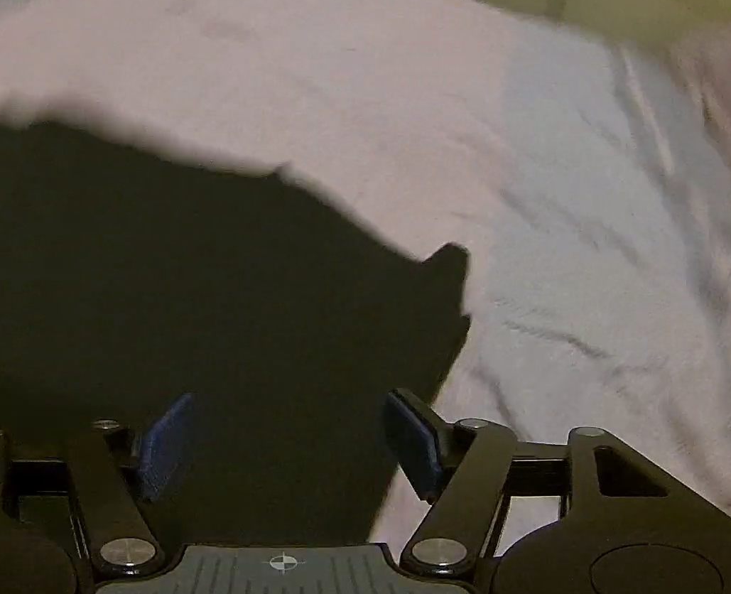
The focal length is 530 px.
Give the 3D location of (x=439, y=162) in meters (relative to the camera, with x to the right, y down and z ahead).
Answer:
(0.074, -0.131, 0.505)

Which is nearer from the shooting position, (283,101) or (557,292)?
(557,292)

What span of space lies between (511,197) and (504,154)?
84mm

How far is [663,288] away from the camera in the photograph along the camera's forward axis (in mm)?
430

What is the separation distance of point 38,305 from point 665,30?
217.2 cm

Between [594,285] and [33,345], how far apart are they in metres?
0.413

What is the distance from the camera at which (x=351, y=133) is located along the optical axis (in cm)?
51.2

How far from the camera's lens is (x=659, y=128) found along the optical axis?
2.352 ft

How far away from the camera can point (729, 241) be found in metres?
0.518

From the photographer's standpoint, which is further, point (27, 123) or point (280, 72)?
point (280, 72)

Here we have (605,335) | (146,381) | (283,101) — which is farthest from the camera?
(283,101)

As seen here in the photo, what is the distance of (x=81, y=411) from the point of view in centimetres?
24.9

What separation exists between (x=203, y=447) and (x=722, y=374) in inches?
15.57

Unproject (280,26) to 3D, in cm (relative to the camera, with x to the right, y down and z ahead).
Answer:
(-12.1, -41.5, 73.2)

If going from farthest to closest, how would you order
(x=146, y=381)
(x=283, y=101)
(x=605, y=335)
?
(x=283, y=101) > (x=605, y=335) > (x=146, y=381)

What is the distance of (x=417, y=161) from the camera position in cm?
49.8

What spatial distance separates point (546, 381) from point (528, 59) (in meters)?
0.710

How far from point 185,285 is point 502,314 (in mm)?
217

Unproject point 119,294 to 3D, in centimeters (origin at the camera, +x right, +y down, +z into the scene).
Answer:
(-15.6, -0.1, 31.2)

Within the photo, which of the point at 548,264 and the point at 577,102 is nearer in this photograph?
the point at 548,264

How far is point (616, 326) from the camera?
380mm

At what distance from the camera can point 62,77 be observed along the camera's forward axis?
516 mm

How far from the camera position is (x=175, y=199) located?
1.268ft
